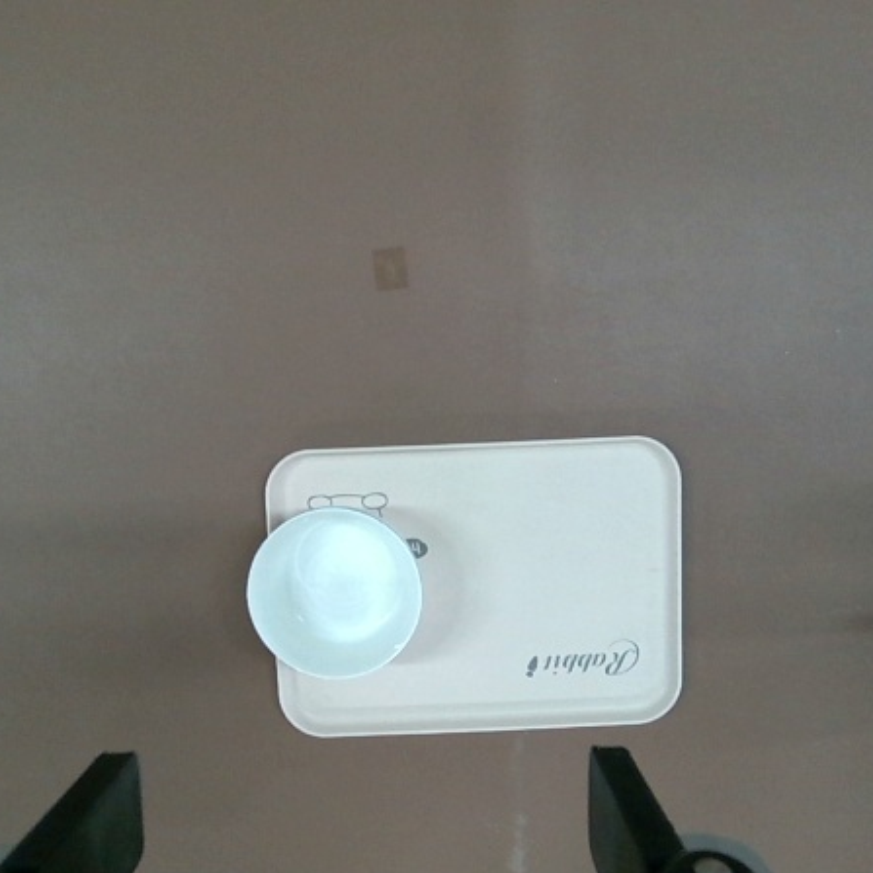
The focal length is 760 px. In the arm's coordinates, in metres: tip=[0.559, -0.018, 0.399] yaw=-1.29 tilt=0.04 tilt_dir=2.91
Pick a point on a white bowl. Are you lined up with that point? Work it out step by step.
White bowl: at (334, 590)
Where the gripper would land: (413, 494)
Error right in the picture ≈ -0.059 m
Error up in the picture ≈ -0.067 m
Picture right, in the arm's axes = (cos(yaw), sin(yaw)) = (cos(-1.29), sin(-1.29)) = (0.277, -0.961)
Picture up, in the arm's axes = (-sin(yaw), cos(yaw)) = (0.961, 0.277)
Move = error right × picture right + error up × picture up = -0.059 × (0.277, -0.961) + (-0.067) × (0.961, 0.277) = (-0.081, 0.038) m
New position = tip + move = (0.559, -0.018) + (-0.081, 0.038) = (0.478, 0.020) m
Length of the move = √((-0.081)² + 0.038²) = 0.089 m
Lined up (within 0.02 m)? 0.089 ≥ 0.02, so no
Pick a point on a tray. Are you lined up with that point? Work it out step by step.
Tray: at (541, 541)
Where the gripper would land: (413, 494)
Error right in the picture ≈ 0.095 m
Error up in the picture ≈ -0.038 m
Picture right, in the arm's axes = (cos(yaw), sin(yaw)) = (cos(-1.29), sin(-1.29)) = (0.277, -0.961)
Picture up, in the arm's axes = (-sin(yaw), cos(yaw)) = (0.961, 0.277)
Move = error right × picture right + error up × picture up = 0.095 × (0.277, -0.961) + (-0.038) × (0.961, 0.277) = (-0.010, -0.102) m
New position = tip + move = (0.559, -0.018) + (-0.010, -0.102) = (0.549, -0.120) m
Length of the move = √((-0.010)² + (-0.102)²) = 0.102 m
Lined up (within 0.02 m)? 0.102 ≥ 0.02, so no
